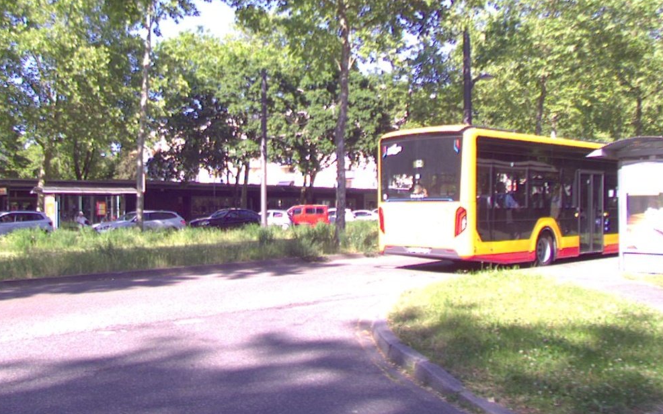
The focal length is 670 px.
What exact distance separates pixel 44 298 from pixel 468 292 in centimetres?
708

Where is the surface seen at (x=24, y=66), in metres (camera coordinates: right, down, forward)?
(-19.19, -8.62, 39.68)

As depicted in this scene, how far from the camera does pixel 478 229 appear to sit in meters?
15.0

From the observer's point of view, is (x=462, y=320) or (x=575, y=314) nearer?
(x=462, y=320)

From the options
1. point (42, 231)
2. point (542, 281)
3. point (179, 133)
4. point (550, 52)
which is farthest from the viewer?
point (179, 133)

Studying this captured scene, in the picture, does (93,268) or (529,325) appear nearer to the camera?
(529,325)

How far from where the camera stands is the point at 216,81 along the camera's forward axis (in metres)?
54.2

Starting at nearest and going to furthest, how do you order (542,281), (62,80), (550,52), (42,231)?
(542,281)
(42,231)
(550,52)
(62,80)

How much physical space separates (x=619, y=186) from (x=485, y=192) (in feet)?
8.60

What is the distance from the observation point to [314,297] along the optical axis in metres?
11.8

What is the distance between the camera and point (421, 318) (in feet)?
28.2

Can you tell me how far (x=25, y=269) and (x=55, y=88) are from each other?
27.9 m

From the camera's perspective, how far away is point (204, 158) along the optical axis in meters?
51.7

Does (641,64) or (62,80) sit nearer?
(641,64)

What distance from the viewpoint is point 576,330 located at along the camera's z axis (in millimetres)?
7816

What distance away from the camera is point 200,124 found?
50.3 metres

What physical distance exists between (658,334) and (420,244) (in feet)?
25.7

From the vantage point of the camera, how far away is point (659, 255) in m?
14.6

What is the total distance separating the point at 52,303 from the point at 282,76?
143 feet

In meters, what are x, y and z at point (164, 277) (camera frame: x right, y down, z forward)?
(-3.79, 1.56, 14.83)

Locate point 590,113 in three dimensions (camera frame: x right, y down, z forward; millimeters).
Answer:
(21026, -7565, 59389)

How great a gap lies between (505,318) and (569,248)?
10.3 meters

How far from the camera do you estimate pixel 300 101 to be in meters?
56.2
